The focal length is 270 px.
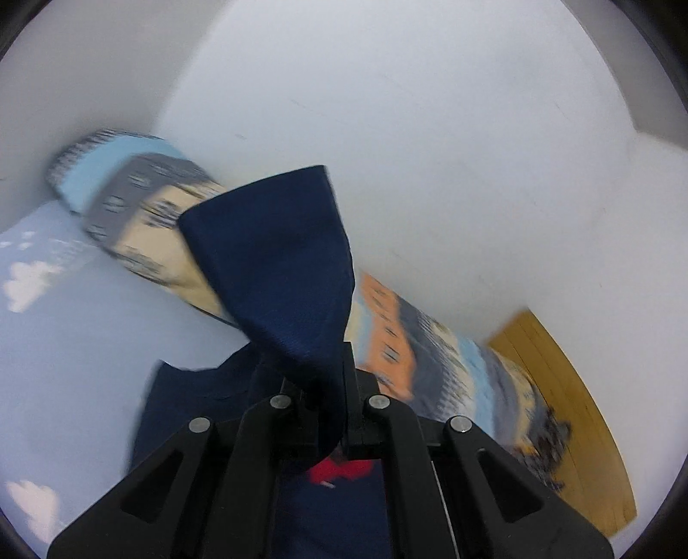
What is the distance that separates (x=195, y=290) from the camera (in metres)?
0.47

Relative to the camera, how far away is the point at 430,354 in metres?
0.69

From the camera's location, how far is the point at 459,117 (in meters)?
0.72

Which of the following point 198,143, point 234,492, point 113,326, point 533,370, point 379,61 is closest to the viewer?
point 234,492

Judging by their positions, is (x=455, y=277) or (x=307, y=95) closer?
(x=307, y=95)

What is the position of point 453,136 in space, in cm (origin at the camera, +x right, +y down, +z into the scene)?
(43.3, -51.8, 76.4)

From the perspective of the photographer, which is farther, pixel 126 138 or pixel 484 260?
pixel 484 260

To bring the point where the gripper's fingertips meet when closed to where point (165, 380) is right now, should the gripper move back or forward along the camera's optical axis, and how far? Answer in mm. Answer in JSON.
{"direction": "forward", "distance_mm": 209}

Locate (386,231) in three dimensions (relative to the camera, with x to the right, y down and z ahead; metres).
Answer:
(0.206, -0.190, 0.964)

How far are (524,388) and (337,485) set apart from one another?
30.08 inches

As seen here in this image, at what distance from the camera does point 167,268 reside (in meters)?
0.45

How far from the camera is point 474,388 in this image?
0.70m

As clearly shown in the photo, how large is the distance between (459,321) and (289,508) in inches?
45.57

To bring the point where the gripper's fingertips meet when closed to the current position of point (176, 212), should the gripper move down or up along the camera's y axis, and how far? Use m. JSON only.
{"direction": "up", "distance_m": 0.179}

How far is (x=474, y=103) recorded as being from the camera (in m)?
0.68

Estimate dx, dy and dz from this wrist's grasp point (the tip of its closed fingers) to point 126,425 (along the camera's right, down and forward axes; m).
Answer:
(-0.285, 0.164, 0.116)

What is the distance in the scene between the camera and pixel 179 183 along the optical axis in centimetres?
50.8

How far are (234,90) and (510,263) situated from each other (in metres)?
1.33

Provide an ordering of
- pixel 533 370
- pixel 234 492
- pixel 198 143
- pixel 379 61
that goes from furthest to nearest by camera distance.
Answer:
1. pixel 533 370
2. pixel 198 143
3. pixel 379 61
4. pixel 234 492

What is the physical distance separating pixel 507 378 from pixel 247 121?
4.233 feet

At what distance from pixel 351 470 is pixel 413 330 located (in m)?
0.47

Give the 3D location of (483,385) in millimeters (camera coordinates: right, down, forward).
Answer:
(517, 346, 743)

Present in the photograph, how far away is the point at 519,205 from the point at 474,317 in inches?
23.49

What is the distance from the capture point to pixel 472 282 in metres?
1.08

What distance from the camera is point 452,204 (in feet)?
2.96

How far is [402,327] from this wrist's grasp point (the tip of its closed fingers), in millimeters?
656
